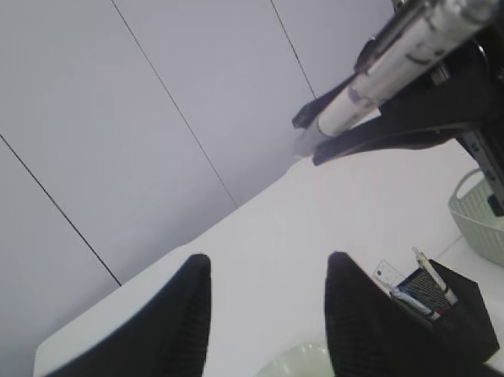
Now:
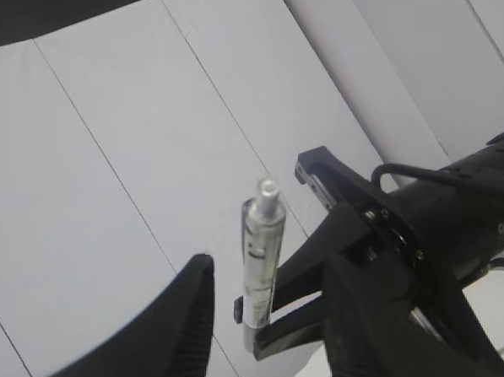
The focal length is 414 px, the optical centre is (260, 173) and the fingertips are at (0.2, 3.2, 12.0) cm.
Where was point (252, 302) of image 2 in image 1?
[356, 110]
